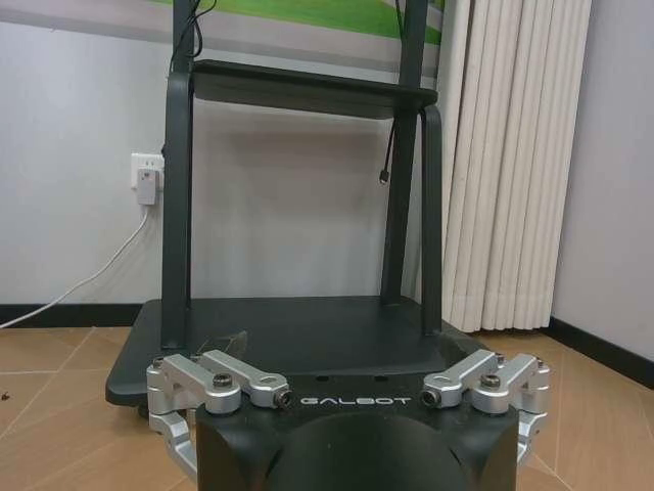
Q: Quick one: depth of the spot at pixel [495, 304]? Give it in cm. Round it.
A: Around 108 centimeters.
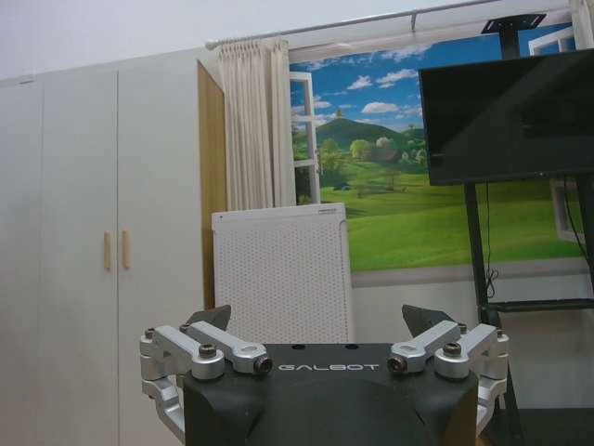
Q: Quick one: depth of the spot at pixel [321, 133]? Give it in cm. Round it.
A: Around 201 centimeters.
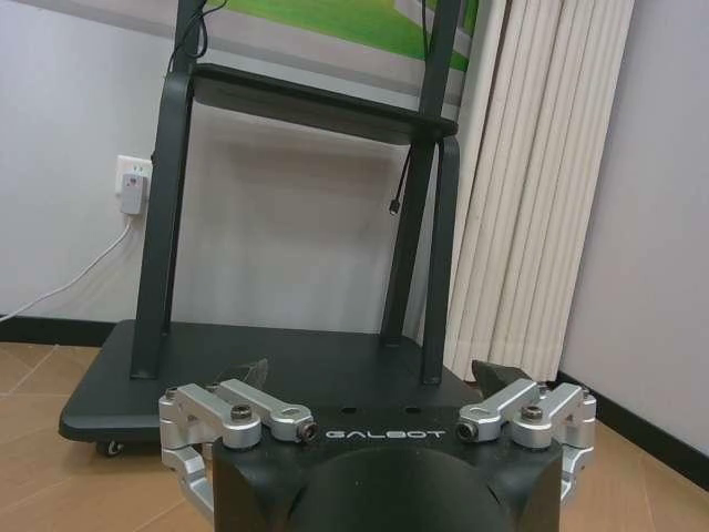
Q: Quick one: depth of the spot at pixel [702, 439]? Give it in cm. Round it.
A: Around 82 centimeters.
